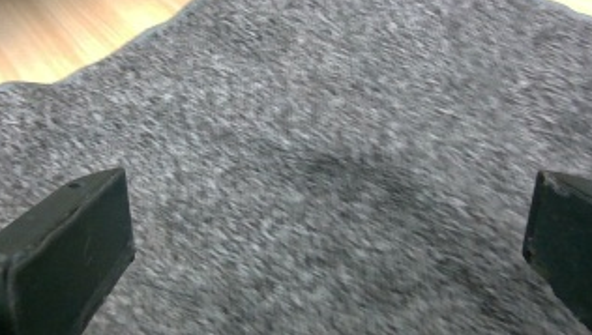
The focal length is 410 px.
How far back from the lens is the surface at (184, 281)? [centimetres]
Its depth is about 14.4cm.
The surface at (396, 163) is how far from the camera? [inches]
It's roughly 6.3in from the lens.
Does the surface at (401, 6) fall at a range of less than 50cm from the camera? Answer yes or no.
yes
